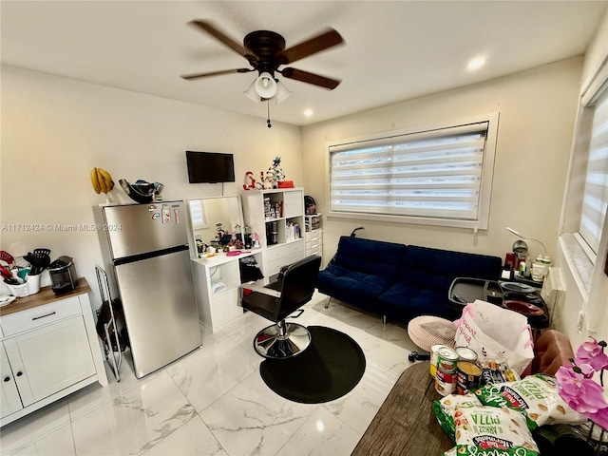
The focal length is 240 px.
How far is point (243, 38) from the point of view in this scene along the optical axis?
1532mm

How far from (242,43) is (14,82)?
172 centimetres

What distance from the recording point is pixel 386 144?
3.11m

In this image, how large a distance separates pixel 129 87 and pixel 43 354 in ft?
7.38

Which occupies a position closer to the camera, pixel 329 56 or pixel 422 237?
pixel 329 56

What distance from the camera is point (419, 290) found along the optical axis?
266cm

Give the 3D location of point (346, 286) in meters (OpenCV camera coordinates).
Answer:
(0.48, 0.67, 2.78)

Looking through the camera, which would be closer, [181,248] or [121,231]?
[121,231]

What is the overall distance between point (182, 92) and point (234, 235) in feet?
5.39

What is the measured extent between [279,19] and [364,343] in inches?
106

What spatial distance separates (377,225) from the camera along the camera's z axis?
334 cm

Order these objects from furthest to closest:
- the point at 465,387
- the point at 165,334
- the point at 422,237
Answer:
1. the point at 422,237
2. the point at 165,334
3. the point at 465,387

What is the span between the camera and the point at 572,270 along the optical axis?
4.32 ft

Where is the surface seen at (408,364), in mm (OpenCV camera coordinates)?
(921, 1207, 2145)

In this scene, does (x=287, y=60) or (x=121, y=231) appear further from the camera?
(x=121, y=231)

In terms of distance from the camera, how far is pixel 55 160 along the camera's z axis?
1.97 m

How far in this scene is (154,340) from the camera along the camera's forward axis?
2168 millimetres

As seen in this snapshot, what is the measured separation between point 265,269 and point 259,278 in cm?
14

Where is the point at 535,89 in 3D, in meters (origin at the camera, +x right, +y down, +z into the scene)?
(2.02, -1.21, 2.12)

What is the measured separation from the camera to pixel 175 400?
188 centimetres

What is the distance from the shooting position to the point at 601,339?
0.87 metres

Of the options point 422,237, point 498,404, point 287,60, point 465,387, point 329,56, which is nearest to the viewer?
point 498,404

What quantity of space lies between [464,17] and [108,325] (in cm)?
342
